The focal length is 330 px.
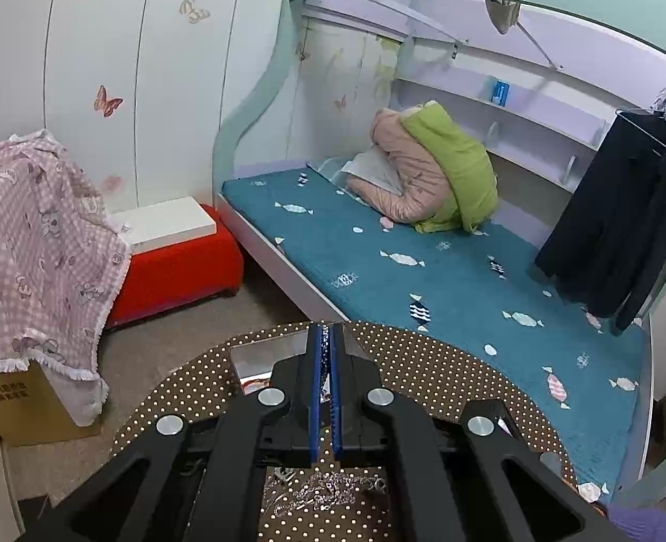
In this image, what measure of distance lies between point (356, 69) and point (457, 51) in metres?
0.62

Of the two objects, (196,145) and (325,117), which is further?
(325,117)

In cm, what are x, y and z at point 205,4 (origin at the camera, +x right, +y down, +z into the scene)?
(-51.3, -106.9, 90.3)

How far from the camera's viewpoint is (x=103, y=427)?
31.81 inches

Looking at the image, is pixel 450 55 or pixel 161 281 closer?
pixel 161 281

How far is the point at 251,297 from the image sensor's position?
4.915 ft

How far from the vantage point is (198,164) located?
134.5cm

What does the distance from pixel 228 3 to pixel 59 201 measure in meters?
1.02

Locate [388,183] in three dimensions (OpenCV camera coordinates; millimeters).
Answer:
(255, -398, 1433)

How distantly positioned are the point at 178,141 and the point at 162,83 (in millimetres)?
275

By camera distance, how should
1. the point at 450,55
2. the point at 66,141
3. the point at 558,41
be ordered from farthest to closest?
the point at 450,55 > the point at 558,41 > the point at 66,141

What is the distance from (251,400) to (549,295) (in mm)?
1411

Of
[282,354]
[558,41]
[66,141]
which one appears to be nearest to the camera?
[282,354]

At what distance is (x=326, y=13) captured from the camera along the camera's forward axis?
122.6 centimetres

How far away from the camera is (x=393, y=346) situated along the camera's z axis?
458 mm

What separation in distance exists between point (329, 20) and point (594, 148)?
1407 mm

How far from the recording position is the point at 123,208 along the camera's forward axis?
120.0 centimetres

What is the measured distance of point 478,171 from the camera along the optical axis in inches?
51.28

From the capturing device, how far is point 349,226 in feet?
4.34

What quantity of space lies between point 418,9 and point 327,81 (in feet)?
2.76

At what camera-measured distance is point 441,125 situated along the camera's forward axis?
1305 mm

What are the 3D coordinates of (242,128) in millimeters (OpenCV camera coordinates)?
(-418, -656, 1363)

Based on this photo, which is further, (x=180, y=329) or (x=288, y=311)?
(x=288, y=311)
